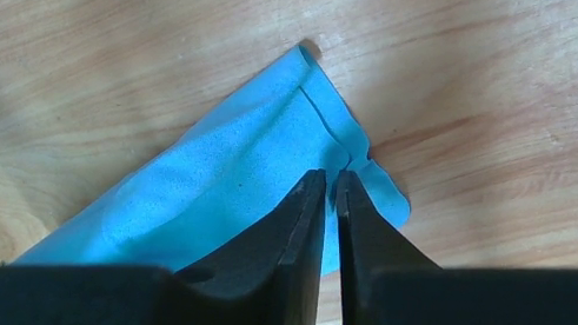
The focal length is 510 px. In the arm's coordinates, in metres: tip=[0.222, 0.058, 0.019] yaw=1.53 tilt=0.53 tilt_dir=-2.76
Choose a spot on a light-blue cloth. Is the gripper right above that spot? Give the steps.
Light-blue cloth: at (280, 130)
Going straight down, the gripper lands at: (333, 181)
Gap right in the image ≈ -0.015 m
Gap up in the image ≈ 0.016 m
Image right, in the arm's axes = (cos(yaw), sin(yaw)) = (cos(1.53), sin(1.53)) = (0.041, 0.999)
Image up, in the arm's axes = (-sin(yaw), cos(yaw)) = (-0.999, 0.041)
Move = gap right × image right + gap up × image up = -0.015 × (0.041, 0.999) + 0.016 × (-0.999, 0.041) = (-0.017, -0.014) m
Goal = tip + move = (0.222, 0.058) + (-0.017, -0.014) = (0.205, 0.044) m
Distance to move = √((-0.017)² + (-0.014)²) = 0.022 m
Lined up (within 0.02 m)? 0.022 ≥ 0.02, so no
